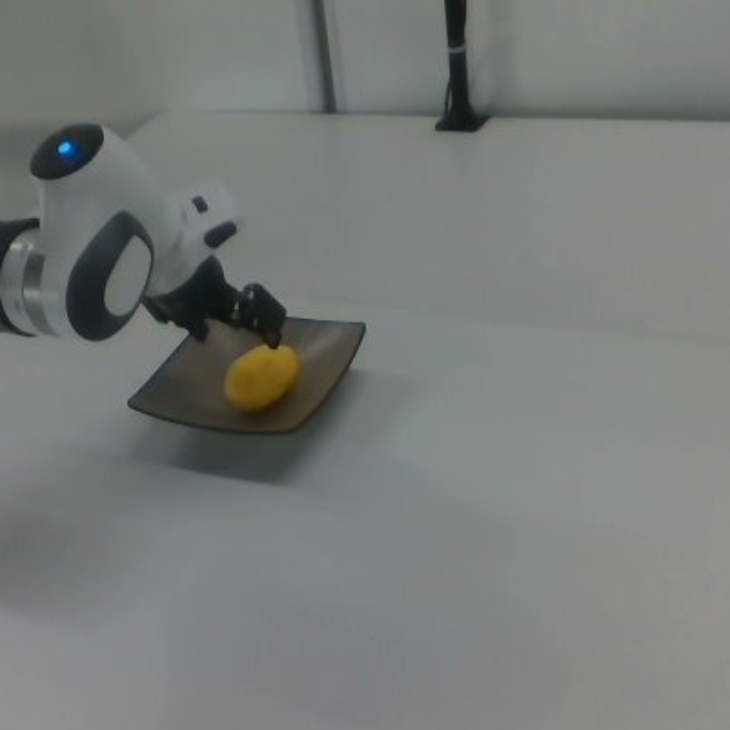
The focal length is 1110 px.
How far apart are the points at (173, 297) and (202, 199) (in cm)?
9.8
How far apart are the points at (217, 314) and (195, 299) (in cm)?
5.1
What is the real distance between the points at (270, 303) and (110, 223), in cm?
23.4
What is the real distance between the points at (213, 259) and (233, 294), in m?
0.043
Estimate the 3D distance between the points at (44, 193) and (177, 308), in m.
0.209
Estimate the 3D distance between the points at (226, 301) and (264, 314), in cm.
4.0
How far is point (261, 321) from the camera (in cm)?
109.7
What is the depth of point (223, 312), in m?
1.109
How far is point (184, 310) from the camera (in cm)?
107.2
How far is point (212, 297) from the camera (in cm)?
107.4
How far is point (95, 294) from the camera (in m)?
0.902
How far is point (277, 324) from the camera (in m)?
1.110
